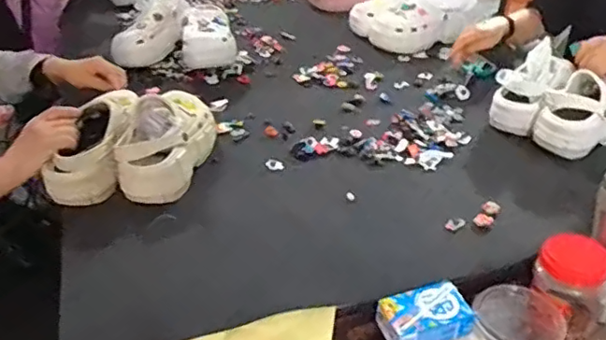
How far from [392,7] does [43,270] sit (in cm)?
100.6

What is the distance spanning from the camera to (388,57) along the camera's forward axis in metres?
1.391

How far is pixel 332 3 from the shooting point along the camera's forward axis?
5.425ft

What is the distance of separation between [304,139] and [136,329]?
0.427m

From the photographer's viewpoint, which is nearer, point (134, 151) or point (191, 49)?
point (134, 151)

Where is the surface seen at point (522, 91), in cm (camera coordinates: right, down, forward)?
(39.4, -14.2, 103.9)

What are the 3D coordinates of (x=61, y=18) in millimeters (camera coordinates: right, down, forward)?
(-696, -437, 1679)

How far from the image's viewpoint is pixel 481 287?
0.769 meters

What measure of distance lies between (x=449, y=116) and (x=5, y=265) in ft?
2.796

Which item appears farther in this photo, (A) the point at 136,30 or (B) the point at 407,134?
(A) the point at 136,30

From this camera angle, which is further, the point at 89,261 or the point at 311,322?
the point at 89,261

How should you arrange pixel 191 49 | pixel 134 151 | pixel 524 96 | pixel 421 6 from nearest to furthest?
pixel 134 151 → pixel 524 96 → pixel 191 49 → pixel 421 6

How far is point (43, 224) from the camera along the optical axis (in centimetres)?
100.9

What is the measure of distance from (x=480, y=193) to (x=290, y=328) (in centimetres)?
41.0

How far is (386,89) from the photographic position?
1.223 meters

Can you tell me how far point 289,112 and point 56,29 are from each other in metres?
0.940

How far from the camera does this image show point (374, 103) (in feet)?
3.865

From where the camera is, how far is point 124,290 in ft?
2.653

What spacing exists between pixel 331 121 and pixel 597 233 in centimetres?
50.0

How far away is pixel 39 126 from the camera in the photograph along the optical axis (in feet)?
2.875

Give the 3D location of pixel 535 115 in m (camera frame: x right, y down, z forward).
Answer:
(0.413, -0.097, 1.025)

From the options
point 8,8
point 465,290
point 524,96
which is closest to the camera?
point 465,290

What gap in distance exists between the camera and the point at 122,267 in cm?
80.8
